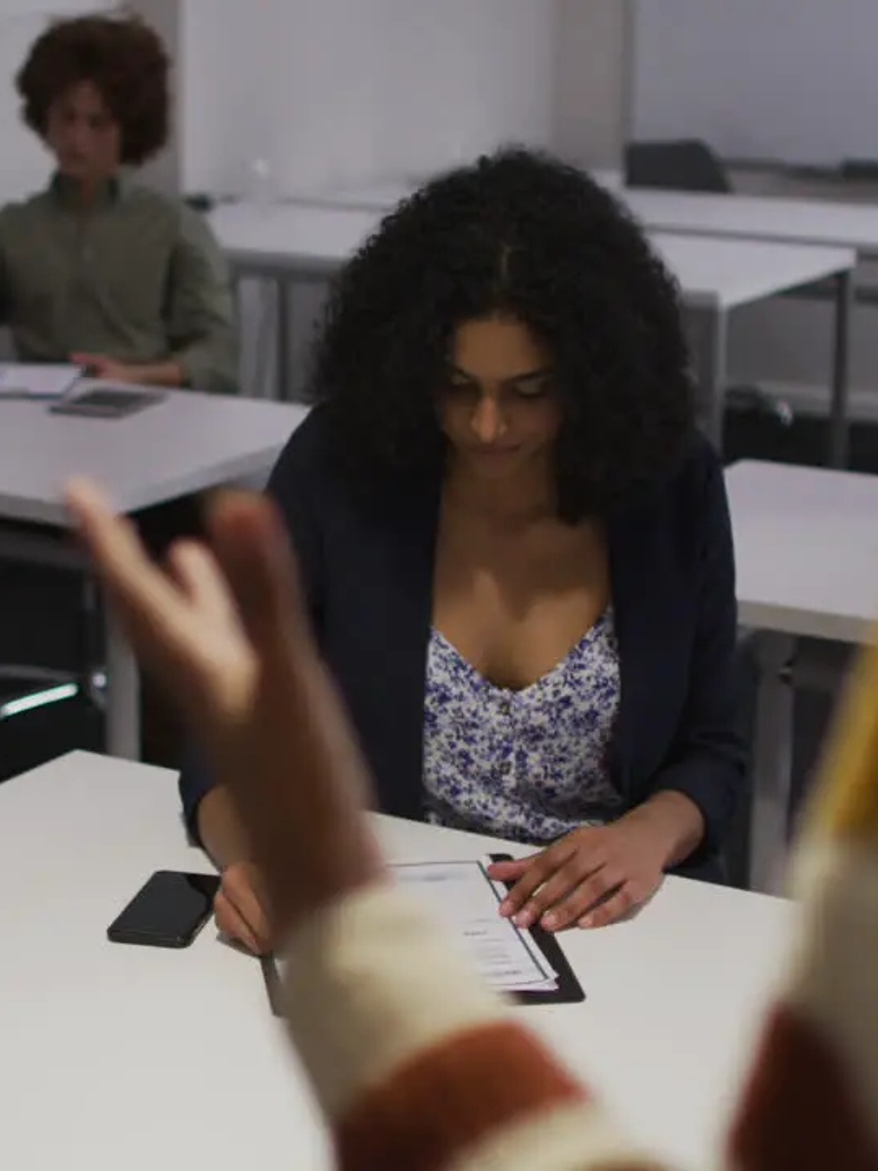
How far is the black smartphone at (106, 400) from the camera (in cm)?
361.9
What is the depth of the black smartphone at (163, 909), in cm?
173.4
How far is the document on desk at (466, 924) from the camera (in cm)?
171.0
